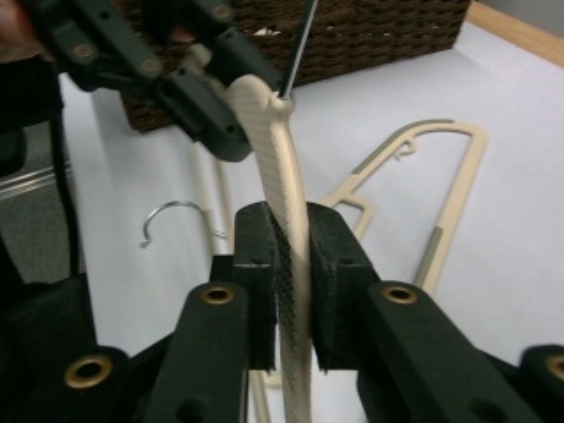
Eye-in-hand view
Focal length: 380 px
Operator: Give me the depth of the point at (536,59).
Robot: 434 millimetres.
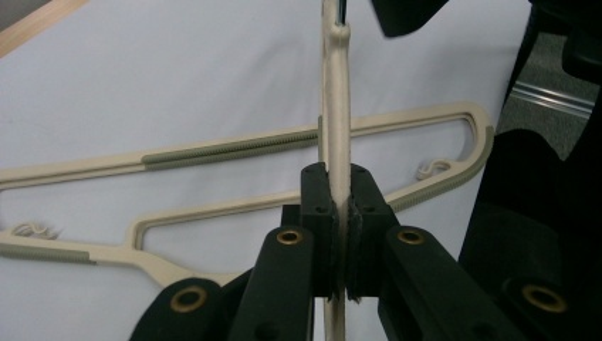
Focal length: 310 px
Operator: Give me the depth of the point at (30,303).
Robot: 203 millimetres.
